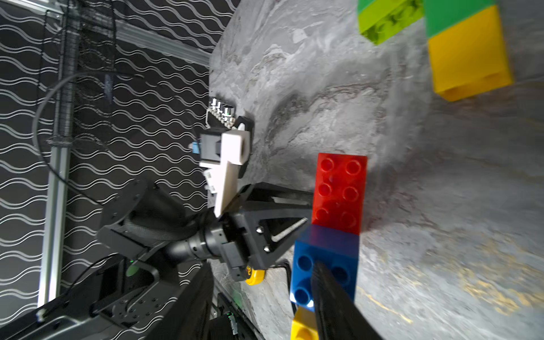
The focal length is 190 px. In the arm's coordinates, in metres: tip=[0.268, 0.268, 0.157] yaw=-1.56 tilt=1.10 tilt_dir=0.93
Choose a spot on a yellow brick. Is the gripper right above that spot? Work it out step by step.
Yellow brick: at (467, 50)
Going straight down, the gripper lands at: (402, 237)
Gap right in the image ≈ 0.058 m
Gap up in the image ≈ 0.122 m
Image right, in the arm's axes = (cos(yaw), sin(yaw)) = (cos(-1.56), sin(-1.56)) = (0.011, -1.000)
Image up, in the arm's axes = (-sin(yaw), cos(yaw)) = (1.000, 0.011)
Move = gap right × image right + gap up × image up = 0.058 × (0.011, -1.000) + 0.122 × (1.000, 0.011) = (0.123, -0.057) m
Goal = tip + move = (0.268, 0.268) + (0.123, -0.057) = (0.391, 0.211) m
Distance to move = √(0.123² + (-0.057)²) = 0.136 m
Lined up (within 0.02 m)? 0.136 ≥ 0.02, so no
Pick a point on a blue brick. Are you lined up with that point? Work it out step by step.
Blue brick: at (329, 246)
Going straight down, the gripper lands at: (402, 237)
Gap right in the image ≈ 0.017 m (measured parallel to the ground, though from here the point appears left of the landing spot)
Gap up in the image ≈ 0.013 m (measured parallel to the ground, though from here the point appears below the landing spot)
Image right, in the arm's axes = (cos(yaw), sin(yaw)) = (cos(-1.56), sin(-1.56)) = (0.011, -1.000)
Image up, in the arm's axes = (-sin(yaw), cos(yaw)) = (1.000, 0.011)
Move = gap right × image right + gap up × image up = 0.017 × (0.011, -1.000) + 0.013 × (1.000, 0.011) = (0.013, -0.017) m
Goal = tip + move = (0.268, 0.268) + (0.013, -0.017) = (0.281, 0.251) m
Distance to move = √(0.013² + (-0.017)²) = 0.021 m
Lined up (within 0.02 m)? 0.021 ≥ 0.02, so no
